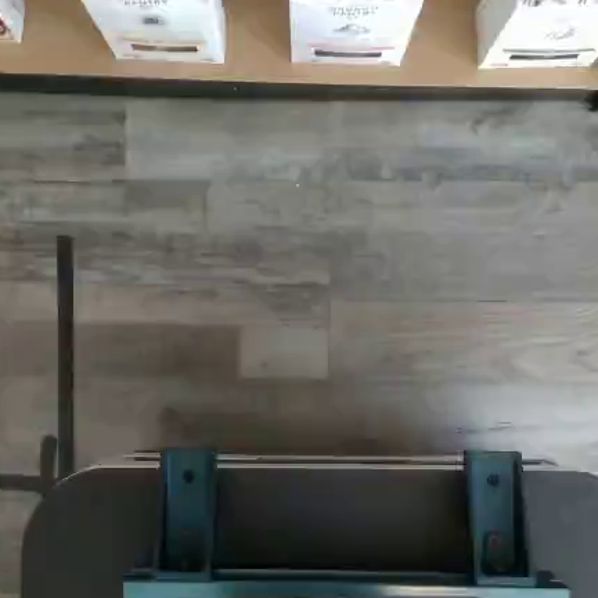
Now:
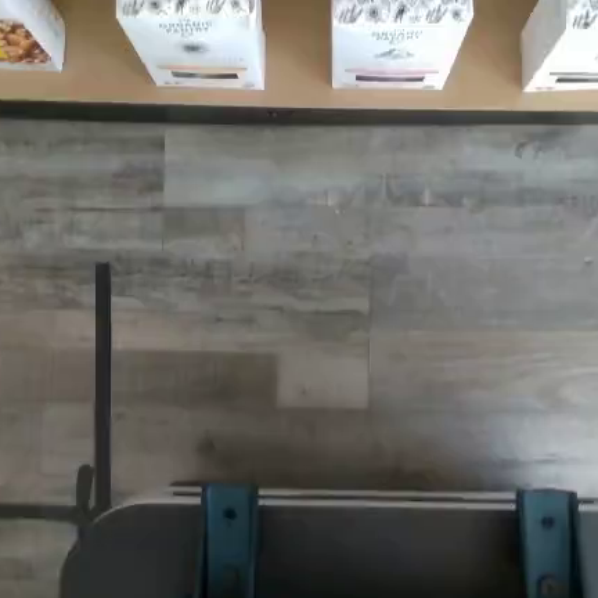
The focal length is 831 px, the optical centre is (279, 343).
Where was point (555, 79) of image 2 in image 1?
[509, 56]
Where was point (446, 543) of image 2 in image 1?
[397, 503]
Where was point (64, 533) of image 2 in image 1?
[27, 502]
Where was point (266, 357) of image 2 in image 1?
[228, 330]
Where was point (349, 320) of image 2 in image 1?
[309, 293]
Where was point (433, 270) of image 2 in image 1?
[392, 244]
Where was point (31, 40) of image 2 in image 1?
out of view
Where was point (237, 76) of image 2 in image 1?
[197, 50]
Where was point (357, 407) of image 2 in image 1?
[317, 378]
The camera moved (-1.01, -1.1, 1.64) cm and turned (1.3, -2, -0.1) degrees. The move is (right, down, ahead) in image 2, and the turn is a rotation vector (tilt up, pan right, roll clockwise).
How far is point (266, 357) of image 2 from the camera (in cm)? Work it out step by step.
Match in image 1: (228, 330)
Lens distortion: small
Corrected for the turn = (228, 330) rotated by (-1.3, 2, 0.1) degrees = (257, 349)
Disparity in x = 257 - 266 = -9 px, too small to triangulate
Estimated depth ≈ 97.5 cm
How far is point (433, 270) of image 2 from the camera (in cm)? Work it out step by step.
Match in image 1: (392, 244)
Lens distortion: small
Corrected for the turn = (392, 244) rotated by (-1.3, 2, 0.1) degrees = (422, 263)
Disparity in x = 422 - 433 = -11 px
Pixels from centre = 422 - 279 = 143 px
Depth = (focal length · move right - pixels from centre · move ahead) / disparity = (831 · (-1.01) - 143 · 1.64) / (-11) = (-839.31 - 234.52) / (-11) = -1073.83 / (-11) = 97.6 cm
